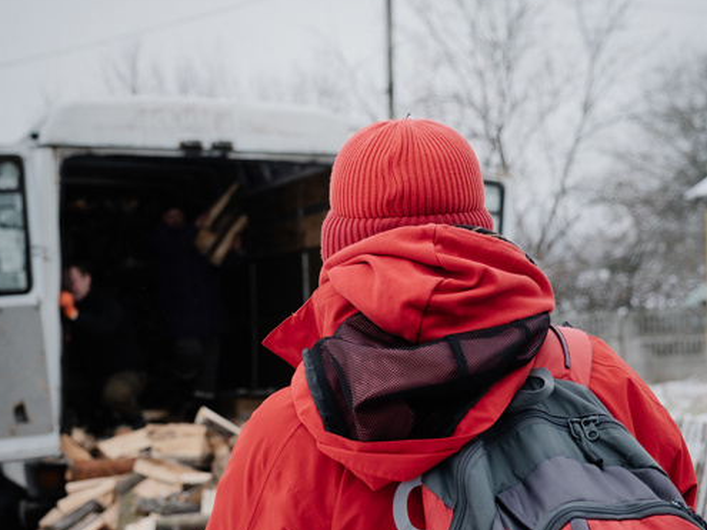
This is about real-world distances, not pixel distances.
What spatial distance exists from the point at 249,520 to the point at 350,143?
0.68 m

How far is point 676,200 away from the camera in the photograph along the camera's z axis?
26.7 meters

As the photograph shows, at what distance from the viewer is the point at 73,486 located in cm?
632

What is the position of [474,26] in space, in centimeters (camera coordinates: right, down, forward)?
(246, -483, 1835)

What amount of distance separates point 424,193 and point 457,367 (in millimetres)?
368

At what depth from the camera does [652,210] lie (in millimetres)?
25769

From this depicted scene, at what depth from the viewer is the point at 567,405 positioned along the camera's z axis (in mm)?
1375

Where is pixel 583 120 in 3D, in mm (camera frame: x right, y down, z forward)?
(4699, -2935, 18441)

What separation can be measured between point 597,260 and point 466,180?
2162 centimetres

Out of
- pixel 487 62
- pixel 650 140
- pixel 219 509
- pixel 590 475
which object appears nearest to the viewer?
pixel 590 475

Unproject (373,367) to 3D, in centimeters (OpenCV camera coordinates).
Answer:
(3, 15, 128)

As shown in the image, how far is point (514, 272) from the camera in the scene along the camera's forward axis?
4.66 ft

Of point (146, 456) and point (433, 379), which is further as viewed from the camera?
point (146, 456)

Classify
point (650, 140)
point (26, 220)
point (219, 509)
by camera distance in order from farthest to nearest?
point (650, 140) → point (26, 220) → point (219, 509)

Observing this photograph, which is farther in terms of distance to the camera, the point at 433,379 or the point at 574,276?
the point at 574,276

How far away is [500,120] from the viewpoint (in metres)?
18.0

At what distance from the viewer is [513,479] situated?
4.11ft

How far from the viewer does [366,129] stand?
1.61m

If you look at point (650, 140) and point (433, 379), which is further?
point (650, 140)

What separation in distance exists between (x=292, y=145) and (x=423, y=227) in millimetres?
5493

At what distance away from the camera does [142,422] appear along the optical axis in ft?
26.1

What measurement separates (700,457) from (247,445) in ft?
19.0

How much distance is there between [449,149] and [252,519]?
719 mm
